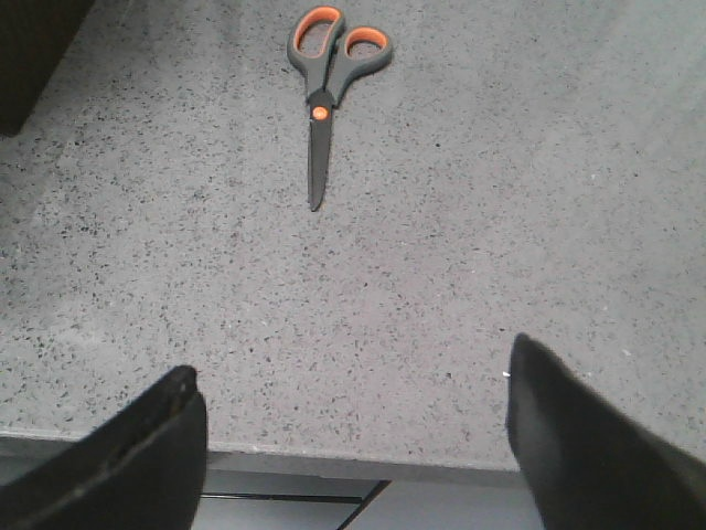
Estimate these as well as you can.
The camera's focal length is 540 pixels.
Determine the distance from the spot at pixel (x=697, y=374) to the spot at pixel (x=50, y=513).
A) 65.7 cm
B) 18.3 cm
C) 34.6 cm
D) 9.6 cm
C
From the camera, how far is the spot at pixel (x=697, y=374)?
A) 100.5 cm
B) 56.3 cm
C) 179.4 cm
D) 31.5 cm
D
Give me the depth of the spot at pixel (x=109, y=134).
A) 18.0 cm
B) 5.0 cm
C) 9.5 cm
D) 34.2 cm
D
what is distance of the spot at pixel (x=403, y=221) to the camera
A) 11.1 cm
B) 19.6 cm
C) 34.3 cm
C
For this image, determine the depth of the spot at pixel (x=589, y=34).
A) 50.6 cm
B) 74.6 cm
A
